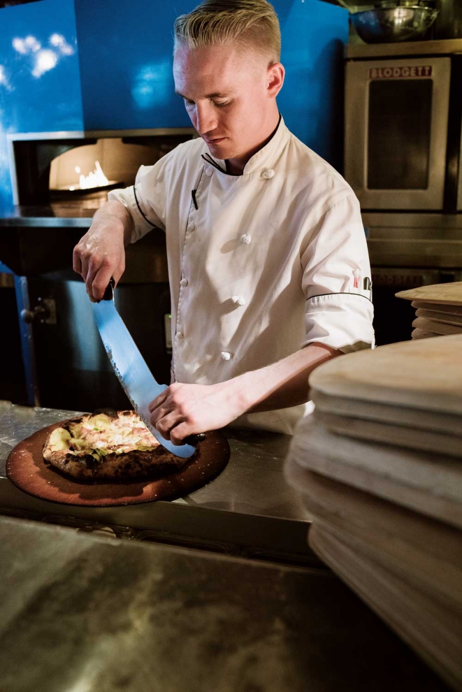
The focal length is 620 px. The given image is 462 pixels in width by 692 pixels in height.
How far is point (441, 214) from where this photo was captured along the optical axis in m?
3.47

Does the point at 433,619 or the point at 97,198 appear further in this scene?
the point at 97,198

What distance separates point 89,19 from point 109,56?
8.8 inches

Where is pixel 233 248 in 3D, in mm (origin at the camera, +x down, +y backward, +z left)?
(-306, -1933, -9)

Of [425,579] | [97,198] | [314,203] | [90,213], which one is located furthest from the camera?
[97,198]

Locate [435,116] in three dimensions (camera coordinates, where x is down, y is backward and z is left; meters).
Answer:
(-1.22, -3.30, -1.09)

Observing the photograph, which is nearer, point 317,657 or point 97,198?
point 317,657

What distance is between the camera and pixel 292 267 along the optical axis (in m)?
1.81

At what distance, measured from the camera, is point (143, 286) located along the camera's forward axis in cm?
339

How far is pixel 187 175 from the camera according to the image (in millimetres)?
2131

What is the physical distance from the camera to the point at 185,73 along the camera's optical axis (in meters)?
1.64

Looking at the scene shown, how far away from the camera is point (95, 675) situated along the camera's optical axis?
50 centimetres

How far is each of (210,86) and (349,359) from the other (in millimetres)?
1279

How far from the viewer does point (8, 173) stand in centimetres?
416

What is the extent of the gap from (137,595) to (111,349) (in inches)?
42.0

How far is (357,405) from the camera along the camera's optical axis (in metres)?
0.50

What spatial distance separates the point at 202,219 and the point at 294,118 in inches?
69.8

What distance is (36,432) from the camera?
1652 mm

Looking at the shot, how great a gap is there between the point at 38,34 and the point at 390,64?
2.09 metres

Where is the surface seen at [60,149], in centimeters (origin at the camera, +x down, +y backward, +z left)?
(-128, -400, 110)

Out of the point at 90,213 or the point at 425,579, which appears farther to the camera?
the point at 90,213

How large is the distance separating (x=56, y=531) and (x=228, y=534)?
593mm

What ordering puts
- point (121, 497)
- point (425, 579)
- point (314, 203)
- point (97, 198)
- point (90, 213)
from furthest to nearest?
1. point (97, 198)
2. point (90, 213)
3. point (314, 203)
4. point (121, 497)
5. point (425, 579)
